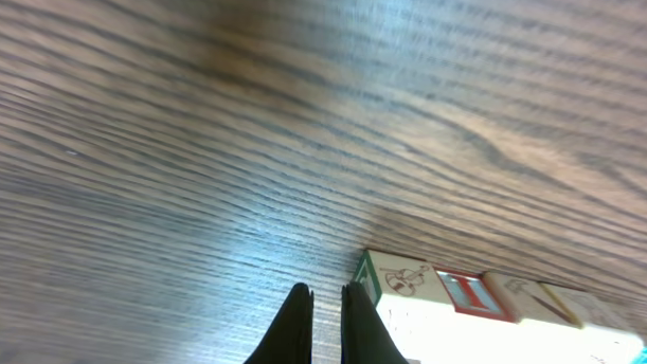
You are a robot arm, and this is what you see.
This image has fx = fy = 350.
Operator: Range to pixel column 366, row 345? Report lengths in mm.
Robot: 63 millimetres
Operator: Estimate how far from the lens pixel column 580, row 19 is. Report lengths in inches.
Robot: 5 inches
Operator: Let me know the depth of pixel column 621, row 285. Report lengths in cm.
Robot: 17 centimetres
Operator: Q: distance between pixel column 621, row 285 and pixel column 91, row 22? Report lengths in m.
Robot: 0.26 metres
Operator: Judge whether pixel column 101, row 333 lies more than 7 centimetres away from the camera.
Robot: Yes
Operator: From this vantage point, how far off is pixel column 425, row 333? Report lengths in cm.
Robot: 13 centimetres
